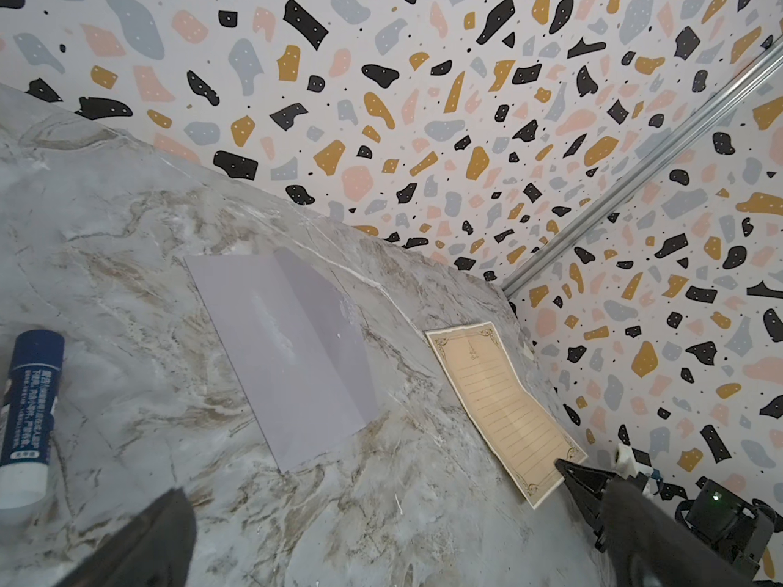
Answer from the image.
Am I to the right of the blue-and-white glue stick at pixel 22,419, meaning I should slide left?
Yes.

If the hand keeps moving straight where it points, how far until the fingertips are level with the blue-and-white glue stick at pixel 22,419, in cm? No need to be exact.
About 12 centimetres.

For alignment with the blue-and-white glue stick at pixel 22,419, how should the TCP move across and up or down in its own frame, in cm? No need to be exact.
22 centimetres to the left, 8 centimetres down.

